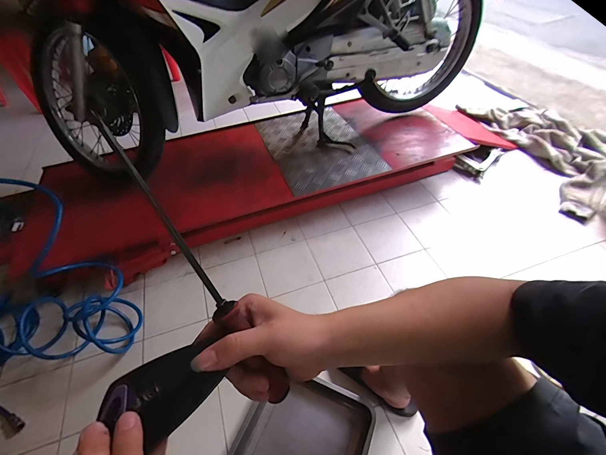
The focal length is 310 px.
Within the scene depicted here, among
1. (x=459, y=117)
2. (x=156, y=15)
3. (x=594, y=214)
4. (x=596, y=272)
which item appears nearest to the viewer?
(x=156, y=15)

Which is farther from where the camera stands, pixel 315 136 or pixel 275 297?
pixel 315 136

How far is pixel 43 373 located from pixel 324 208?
104.1cm

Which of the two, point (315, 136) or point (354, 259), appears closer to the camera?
point (354, 259)

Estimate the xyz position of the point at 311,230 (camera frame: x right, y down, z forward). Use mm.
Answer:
(32, 12, 1189)

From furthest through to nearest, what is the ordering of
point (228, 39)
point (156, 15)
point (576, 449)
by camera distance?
point (228, 39) → point (156, 15) → point (576, 449)

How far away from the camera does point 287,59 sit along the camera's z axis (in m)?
1.002

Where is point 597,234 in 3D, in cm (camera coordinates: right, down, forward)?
(116.7, 2.8, 121.2)

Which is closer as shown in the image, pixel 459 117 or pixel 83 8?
pixel 83 8

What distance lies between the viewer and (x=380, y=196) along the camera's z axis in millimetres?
1302

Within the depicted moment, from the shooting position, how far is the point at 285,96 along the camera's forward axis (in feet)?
3.457

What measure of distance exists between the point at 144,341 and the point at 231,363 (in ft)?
2.717

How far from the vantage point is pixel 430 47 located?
3.877 ft

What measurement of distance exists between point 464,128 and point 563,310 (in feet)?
5.377

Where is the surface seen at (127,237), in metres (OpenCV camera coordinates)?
(-0.606, 0.035, 1.058)

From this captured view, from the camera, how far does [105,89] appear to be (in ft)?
3.384

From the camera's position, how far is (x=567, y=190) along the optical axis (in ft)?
4.322

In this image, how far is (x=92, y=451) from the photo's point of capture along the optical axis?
17.7 cm

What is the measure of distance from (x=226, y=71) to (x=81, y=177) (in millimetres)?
667

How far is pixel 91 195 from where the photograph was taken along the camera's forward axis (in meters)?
1.116

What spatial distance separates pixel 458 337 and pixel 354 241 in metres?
0.818

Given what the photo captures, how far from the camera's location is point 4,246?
1015 mm

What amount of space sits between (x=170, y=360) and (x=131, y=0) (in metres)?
0.895
